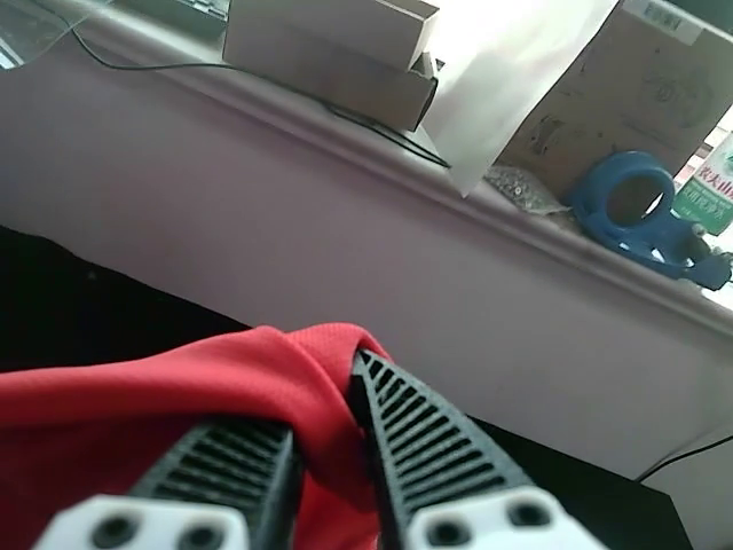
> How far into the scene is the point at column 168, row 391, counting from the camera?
4.1 inches.
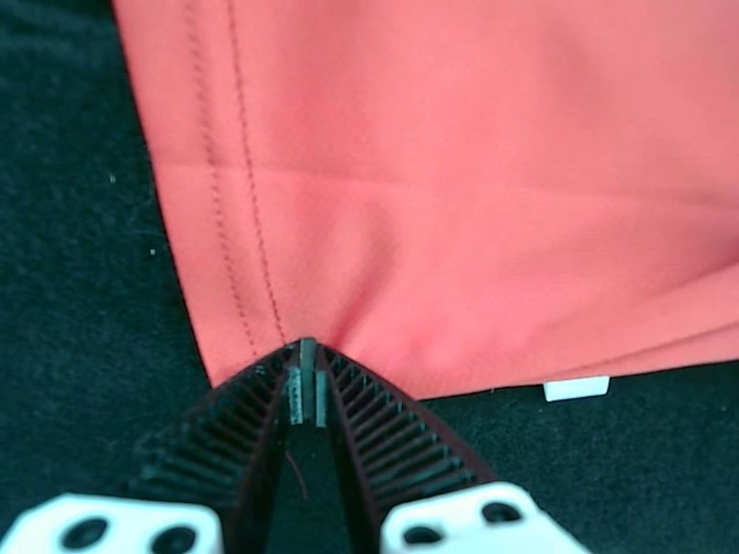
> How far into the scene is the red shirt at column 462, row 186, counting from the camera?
5.0 inches.
